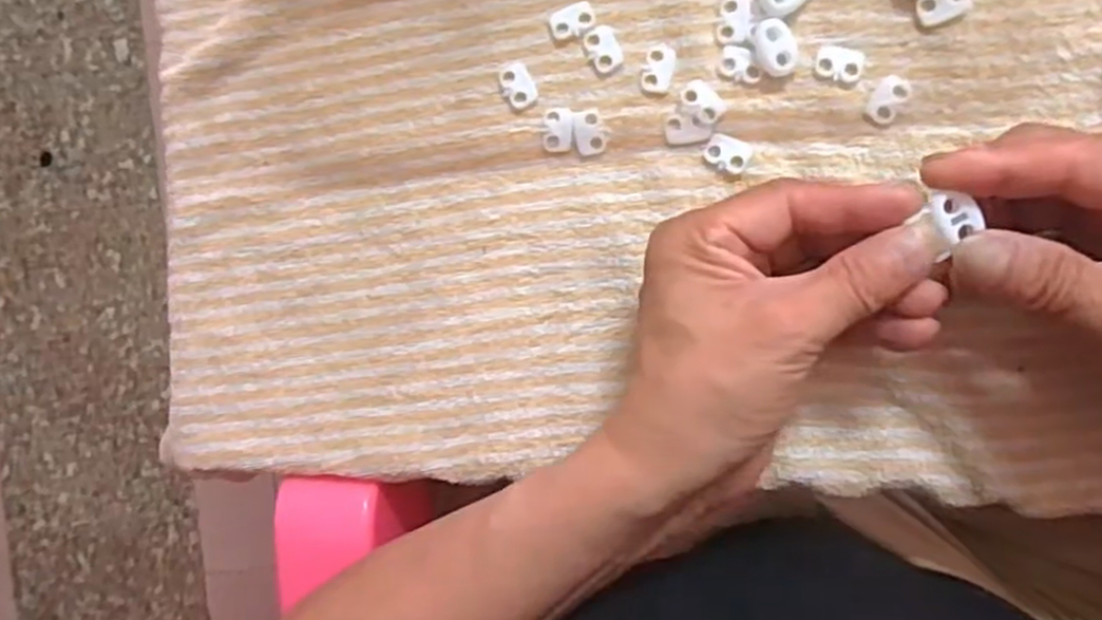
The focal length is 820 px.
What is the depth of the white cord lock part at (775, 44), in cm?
32.7
